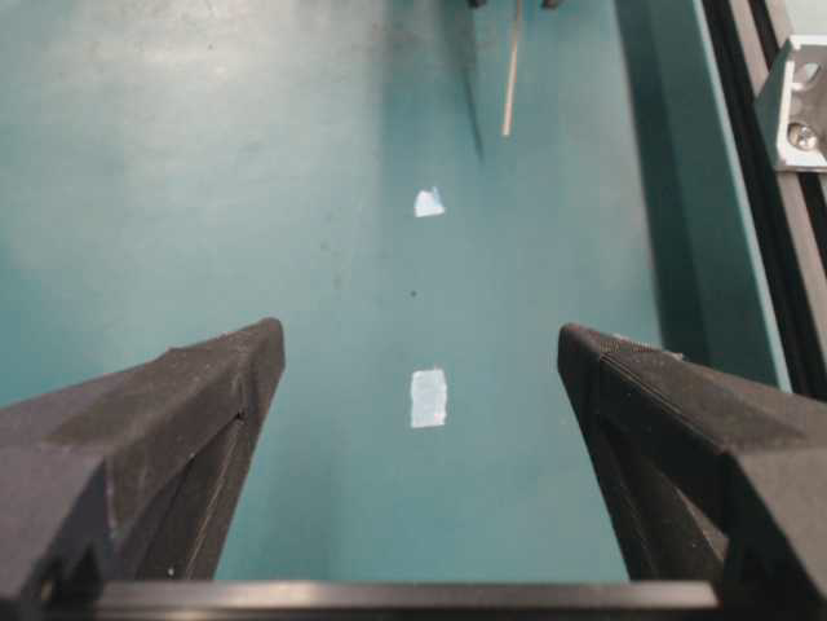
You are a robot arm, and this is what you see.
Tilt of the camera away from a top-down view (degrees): 31
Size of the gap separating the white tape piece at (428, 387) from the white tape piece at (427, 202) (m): 0.058
